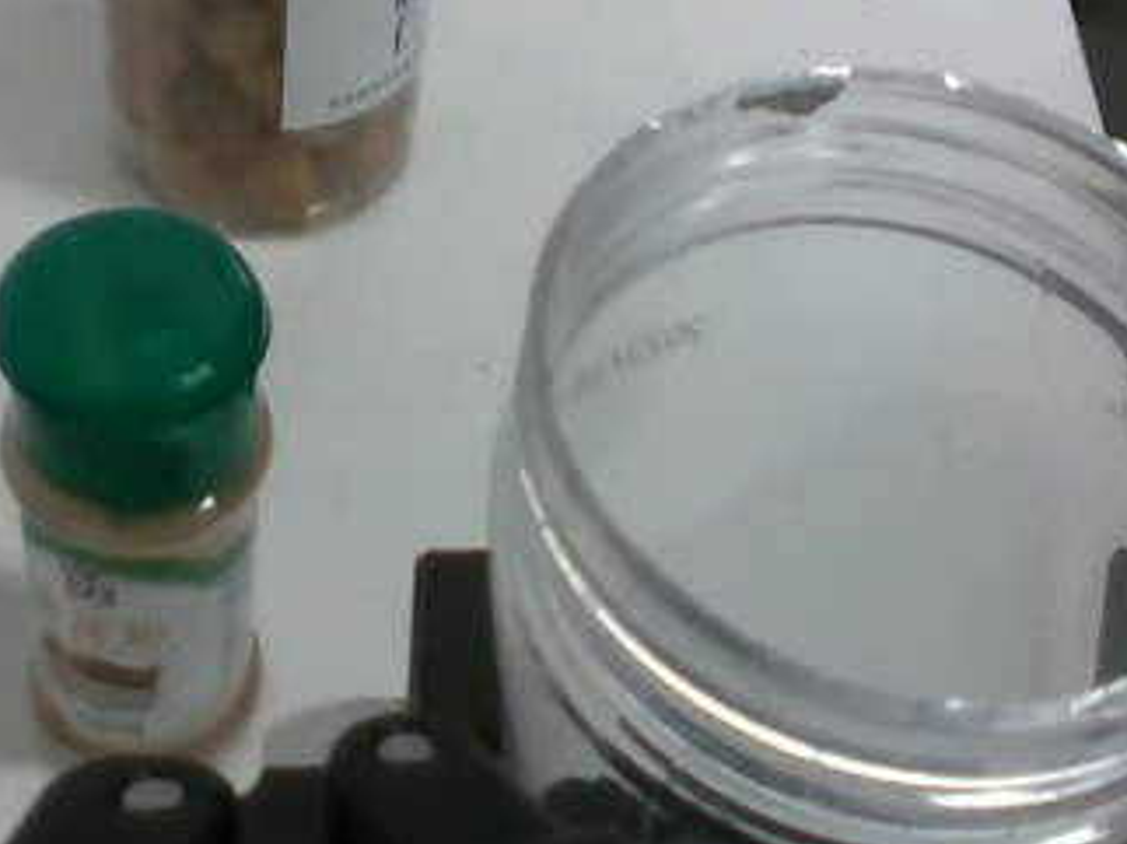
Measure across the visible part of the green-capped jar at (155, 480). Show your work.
True size ≈ 3.4 cm
Edges: (13, 485), (261, 477)
Size in the image = √((261 - 13)² + (485 - 477)²) = 248 px
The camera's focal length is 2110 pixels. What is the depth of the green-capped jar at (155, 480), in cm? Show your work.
Distance from the camera = focal length · true size / size in the image = 2110 · 3.4 / 248 = 28.9 cm
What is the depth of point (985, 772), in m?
0.149
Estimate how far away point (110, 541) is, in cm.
29.0
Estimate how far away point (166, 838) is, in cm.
13.5
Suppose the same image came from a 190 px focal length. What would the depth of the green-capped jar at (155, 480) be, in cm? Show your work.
Distance from the camera = focal length · true size / size in the image = 190 · 3.4 / 248 = 2.6 cm
